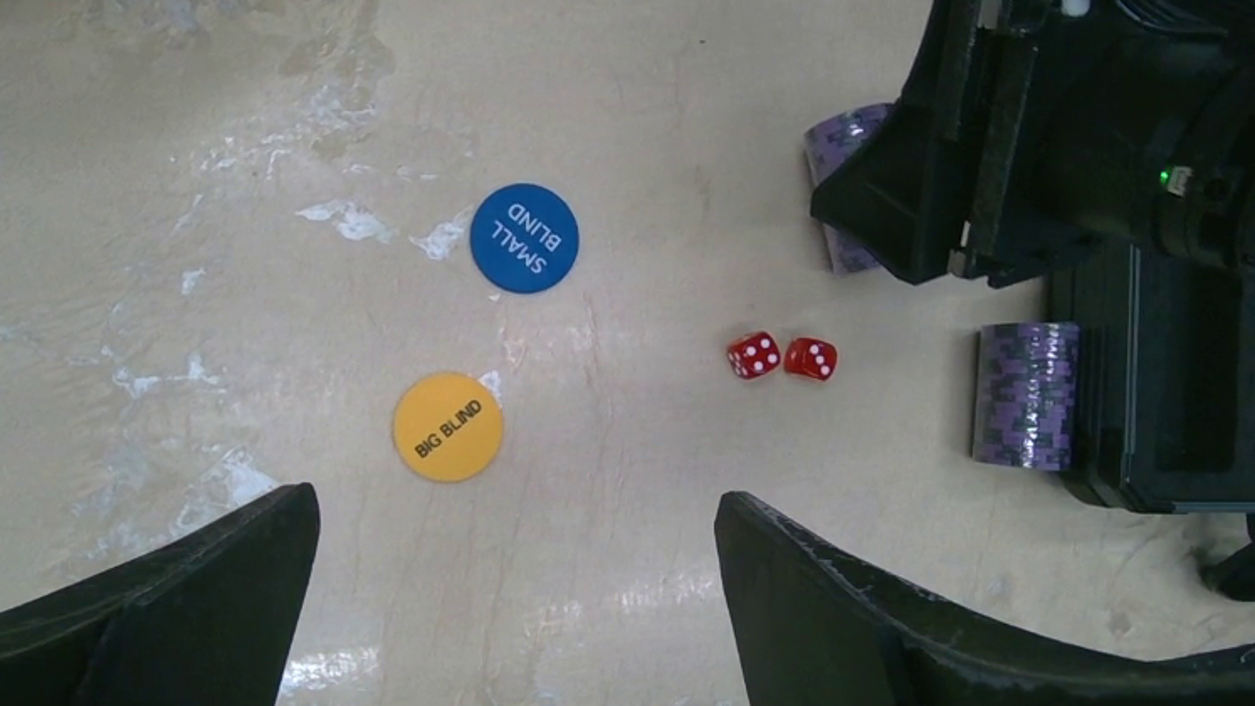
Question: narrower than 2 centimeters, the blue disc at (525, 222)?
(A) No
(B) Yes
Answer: (A) No

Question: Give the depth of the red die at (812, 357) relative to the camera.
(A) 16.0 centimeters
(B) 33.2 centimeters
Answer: (B) 33.2 centimeters

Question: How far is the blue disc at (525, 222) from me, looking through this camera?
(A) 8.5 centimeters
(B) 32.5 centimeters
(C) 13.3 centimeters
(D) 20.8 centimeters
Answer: (B) 32.5 centimeters

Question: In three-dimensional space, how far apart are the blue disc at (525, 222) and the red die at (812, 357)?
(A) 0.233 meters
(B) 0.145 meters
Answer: (B) 0.145 meters

